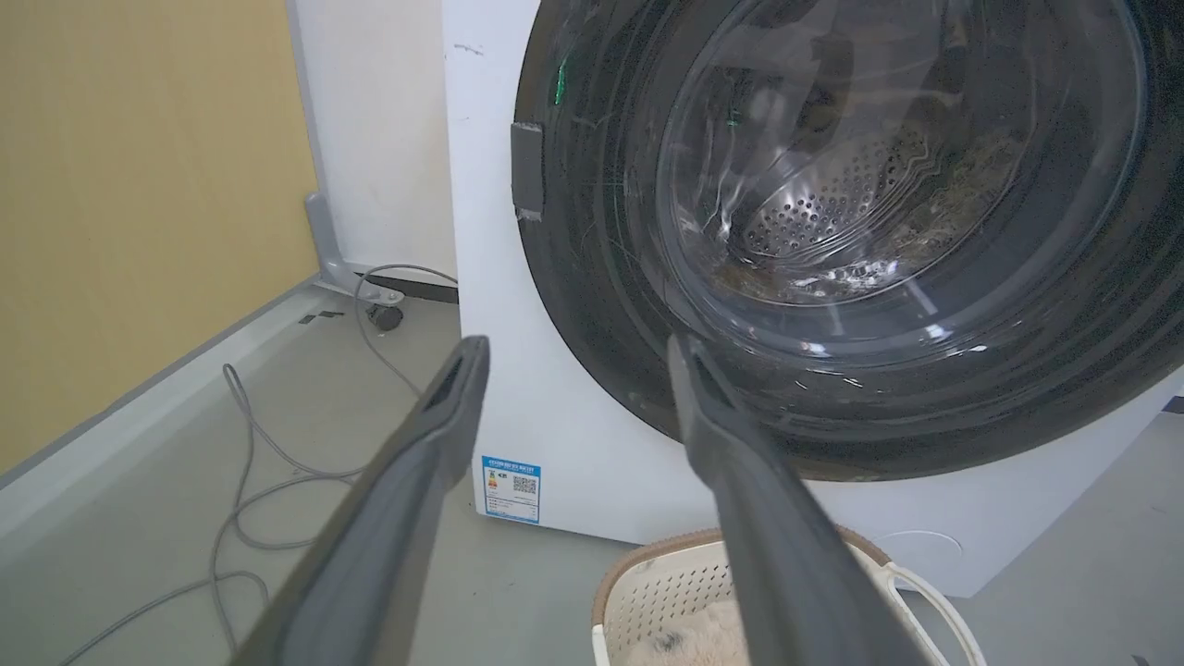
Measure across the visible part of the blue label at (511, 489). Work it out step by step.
Real size: about 6.8 cm
Opposite edges: (484, 485), (539, 495)
Size in pixels = sqrt((539 - 484)^2 + (495 - 485)^2) = 56 px
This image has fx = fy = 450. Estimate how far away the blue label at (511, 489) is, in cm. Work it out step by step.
Distance = focal length * real size / size in pixels = 450 * 6.8 / 56 = 54.6 cm
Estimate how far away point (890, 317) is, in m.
0.385
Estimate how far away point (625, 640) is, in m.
0.386
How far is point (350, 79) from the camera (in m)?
0.827
